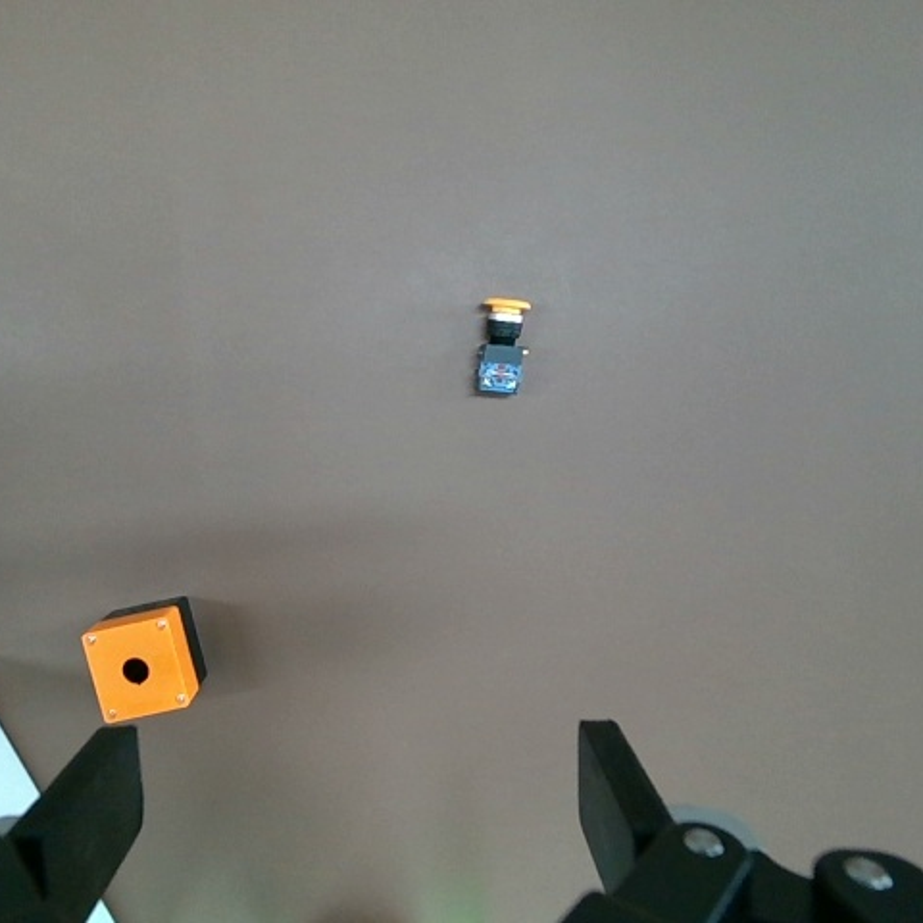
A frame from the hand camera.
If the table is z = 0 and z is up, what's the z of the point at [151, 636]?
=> 6.2 centimeters.
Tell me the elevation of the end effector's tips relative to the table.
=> 49.0 centimeters.
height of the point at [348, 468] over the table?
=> 0.0 centimeters.
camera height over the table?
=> 64.6 centimeters.
